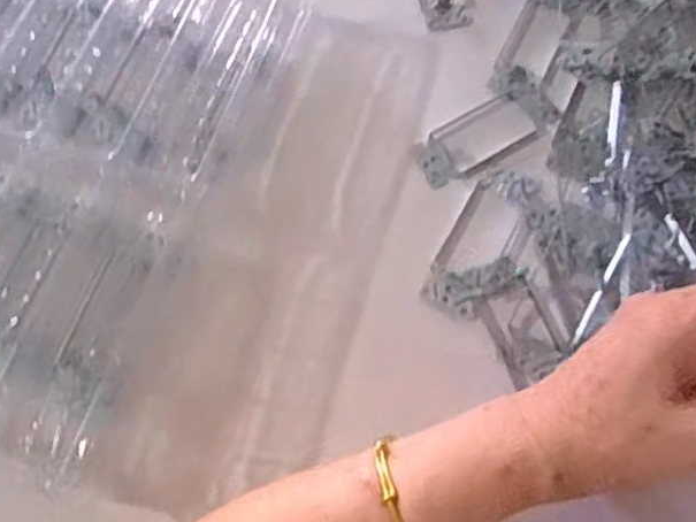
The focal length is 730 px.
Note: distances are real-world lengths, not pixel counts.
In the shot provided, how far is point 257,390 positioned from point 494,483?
156 mm

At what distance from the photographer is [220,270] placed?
0.46 m

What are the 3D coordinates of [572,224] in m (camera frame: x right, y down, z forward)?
(0.142, -0.026, 0.466)

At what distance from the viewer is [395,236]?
1.577 feet

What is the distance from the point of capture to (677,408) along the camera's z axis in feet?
1.08

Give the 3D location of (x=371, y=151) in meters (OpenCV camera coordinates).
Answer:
(0.016, -0.078, 0.498)

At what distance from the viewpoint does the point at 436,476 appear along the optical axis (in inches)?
13.97

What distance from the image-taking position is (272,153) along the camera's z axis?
497mm

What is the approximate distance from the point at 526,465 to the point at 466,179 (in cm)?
20.6

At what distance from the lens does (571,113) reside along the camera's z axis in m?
0.49

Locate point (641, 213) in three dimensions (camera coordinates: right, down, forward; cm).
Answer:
(17.5, -3.1, 43.9)

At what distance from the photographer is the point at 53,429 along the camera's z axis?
41.4 centimetres

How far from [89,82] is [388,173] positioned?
20.8cm

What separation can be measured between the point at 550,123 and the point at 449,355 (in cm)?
17.8

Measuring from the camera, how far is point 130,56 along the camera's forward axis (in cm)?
48.0

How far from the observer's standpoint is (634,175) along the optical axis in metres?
0.48

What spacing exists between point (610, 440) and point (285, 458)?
0.605 feet

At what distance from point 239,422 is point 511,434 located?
163 mm
